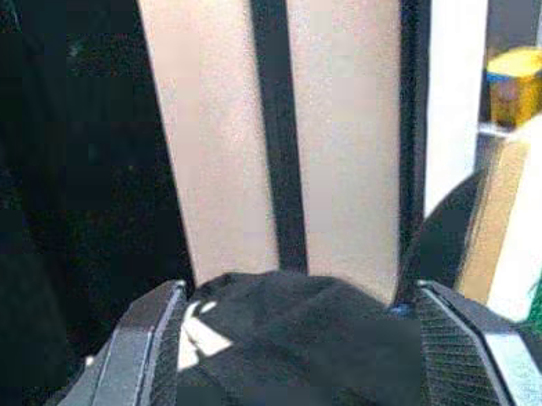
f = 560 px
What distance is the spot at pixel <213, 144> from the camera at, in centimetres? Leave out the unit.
78.3
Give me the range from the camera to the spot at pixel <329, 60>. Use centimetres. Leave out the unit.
87.9
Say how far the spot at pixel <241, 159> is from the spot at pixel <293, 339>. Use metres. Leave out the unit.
0.644
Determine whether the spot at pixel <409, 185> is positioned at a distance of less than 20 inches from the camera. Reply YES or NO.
NO
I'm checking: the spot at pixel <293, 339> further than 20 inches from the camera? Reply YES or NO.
NO
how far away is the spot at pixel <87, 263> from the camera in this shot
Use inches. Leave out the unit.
16.6
